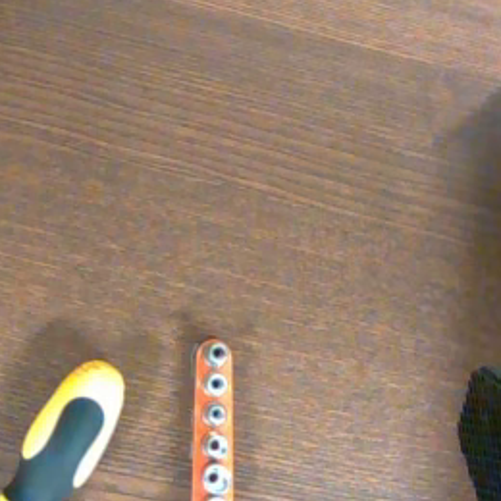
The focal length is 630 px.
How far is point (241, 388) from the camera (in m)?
0.29
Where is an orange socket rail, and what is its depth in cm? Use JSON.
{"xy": [214, 357], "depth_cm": 27.3}
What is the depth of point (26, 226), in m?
0.30
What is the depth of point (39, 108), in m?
0.33
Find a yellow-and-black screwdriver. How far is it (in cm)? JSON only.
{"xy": [68, 434], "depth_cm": 24.7}
